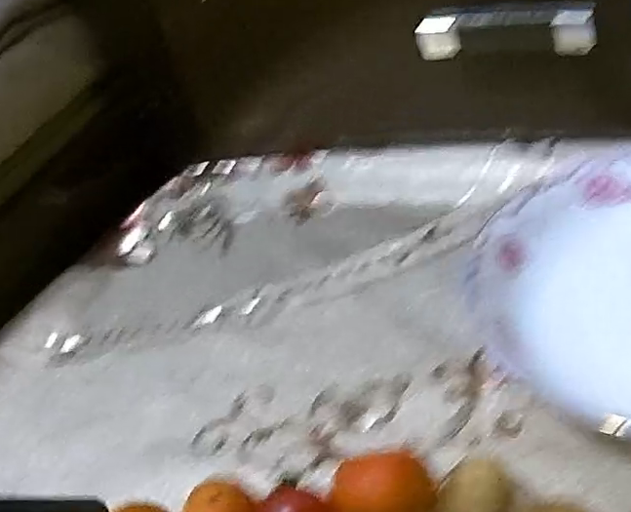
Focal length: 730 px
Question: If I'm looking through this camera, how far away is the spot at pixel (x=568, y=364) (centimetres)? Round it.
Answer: 25 cm

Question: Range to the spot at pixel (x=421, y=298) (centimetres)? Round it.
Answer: 33 cm

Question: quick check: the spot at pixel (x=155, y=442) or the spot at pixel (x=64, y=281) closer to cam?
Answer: The spot at pixel (x=155, y=442)

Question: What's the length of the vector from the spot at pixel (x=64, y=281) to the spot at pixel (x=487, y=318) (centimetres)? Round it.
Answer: 27 cm

